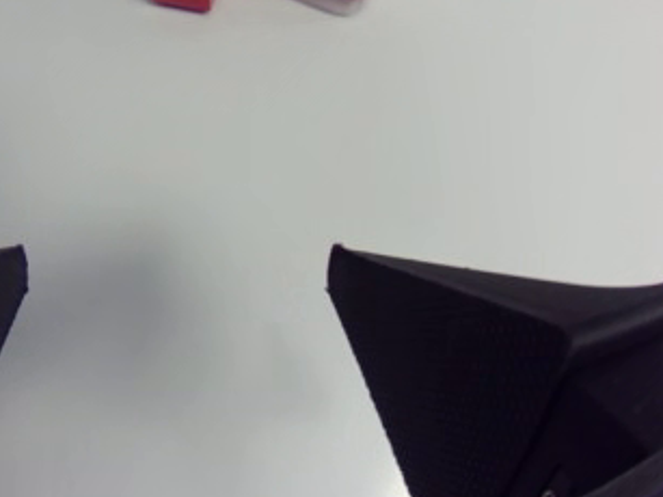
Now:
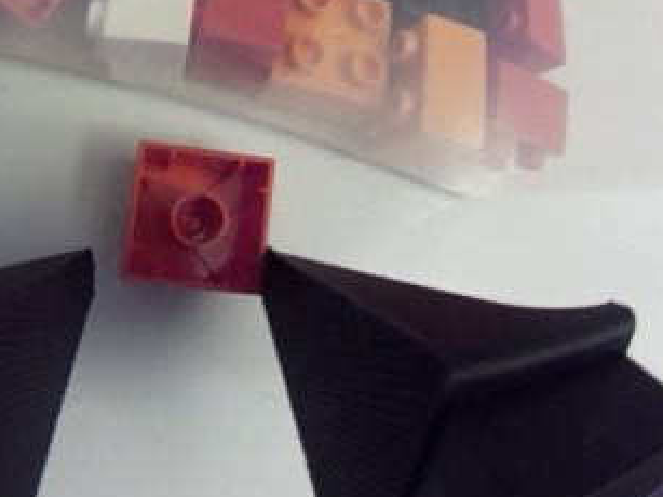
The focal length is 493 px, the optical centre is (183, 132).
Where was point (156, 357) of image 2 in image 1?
[148, 51]
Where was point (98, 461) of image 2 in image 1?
[102, 100]
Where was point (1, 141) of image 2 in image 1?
out of view
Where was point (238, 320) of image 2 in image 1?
[194, 40]
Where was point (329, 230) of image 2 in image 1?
[249, 11]
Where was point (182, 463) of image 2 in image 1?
[148, 107]
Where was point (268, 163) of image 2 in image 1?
out of view
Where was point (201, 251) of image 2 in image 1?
out of view
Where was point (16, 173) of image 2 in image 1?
out of view
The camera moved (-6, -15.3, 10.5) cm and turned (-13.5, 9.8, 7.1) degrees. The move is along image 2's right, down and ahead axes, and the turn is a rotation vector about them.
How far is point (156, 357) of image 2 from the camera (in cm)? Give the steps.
In image 1: (148, 51)
Lens distortion: too large to triangulate
Depth by eye ≈ 12.2 cm
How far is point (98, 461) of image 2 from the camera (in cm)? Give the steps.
In image 1: (102, 100)
Lens distortion: too large to triangulate
Depth by eye ≈ 11.3 cm
